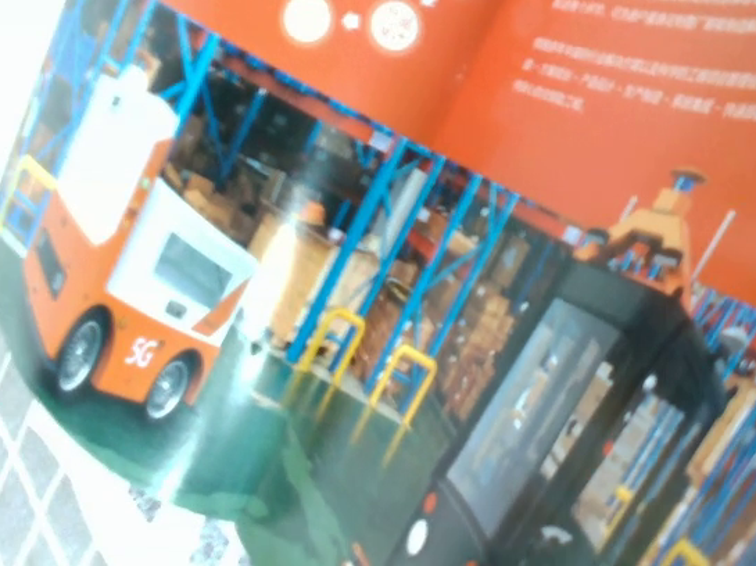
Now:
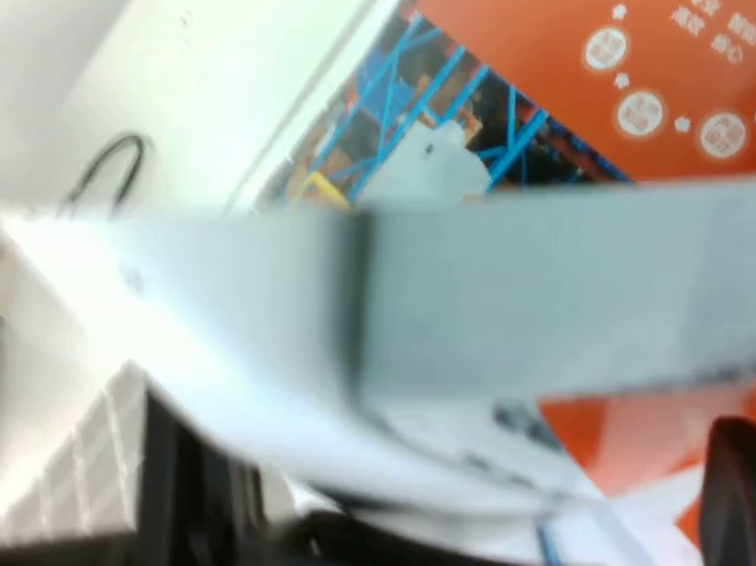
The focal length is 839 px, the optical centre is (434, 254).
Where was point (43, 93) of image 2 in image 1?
out of view
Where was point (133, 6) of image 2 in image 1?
out of view
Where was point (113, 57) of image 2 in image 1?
out of view
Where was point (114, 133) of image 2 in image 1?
out of view
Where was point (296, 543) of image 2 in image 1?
out of view
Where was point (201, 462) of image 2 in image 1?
out of view
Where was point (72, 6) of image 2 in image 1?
out of view
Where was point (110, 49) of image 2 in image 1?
out of view
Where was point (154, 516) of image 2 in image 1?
out of view
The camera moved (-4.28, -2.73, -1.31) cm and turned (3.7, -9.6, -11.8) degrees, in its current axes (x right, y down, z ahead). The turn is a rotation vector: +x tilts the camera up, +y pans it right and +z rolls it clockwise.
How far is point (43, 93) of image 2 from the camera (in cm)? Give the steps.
In image 1: out of view, so can't triangulate
Depth by eye: about 78.0 cm
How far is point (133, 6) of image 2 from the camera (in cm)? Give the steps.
In image 1: out of view, so can't triangulate
Depth by eye: about 76.4 cm
